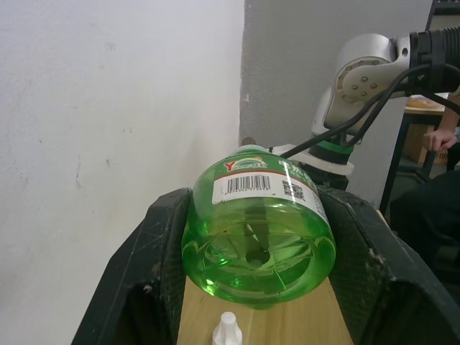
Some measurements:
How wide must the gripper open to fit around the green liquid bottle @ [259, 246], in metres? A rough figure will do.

0.04

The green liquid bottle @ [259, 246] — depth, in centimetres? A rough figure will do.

8

